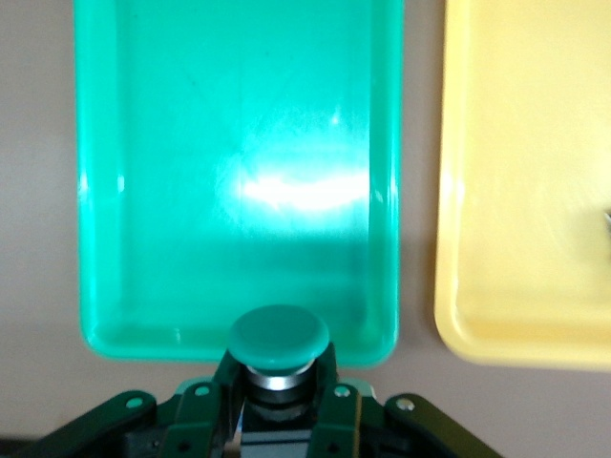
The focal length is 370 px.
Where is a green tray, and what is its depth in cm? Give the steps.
Pixel: (239, 123)
Opposite edges: (78, 182), (397, 182)
Apparent size = 397 - 78 = 319 px
Physical size: about 25.0 cm
Distance from the camera = focal length * physical size / apparent size = 370 * 25.0 / 319 = 29.0 cm
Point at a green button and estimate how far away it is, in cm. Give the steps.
Pixel: (274, 338)
Opposite edges: (229, 337), (328, 337)
Apparent size = 328 - 229 = 99 px
Physical size: about 3.7 cm
Distance from the camera = focal length * physical size / apparent size = 370 * 3.7 / 99 = 13.8 cm
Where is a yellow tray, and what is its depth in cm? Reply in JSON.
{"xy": [522, 291], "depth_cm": 29.8}
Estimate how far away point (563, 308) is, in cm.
29.7
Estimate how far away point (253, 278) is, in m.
0.309
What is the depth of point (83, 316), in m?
0.295
